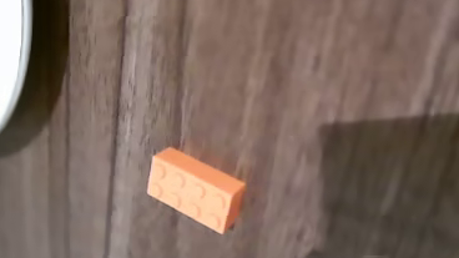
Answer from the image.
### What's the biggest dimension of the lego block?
3.7 centimetres

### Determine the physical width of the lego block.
2.0 centimetres

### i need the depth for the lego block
15.7 centimetres

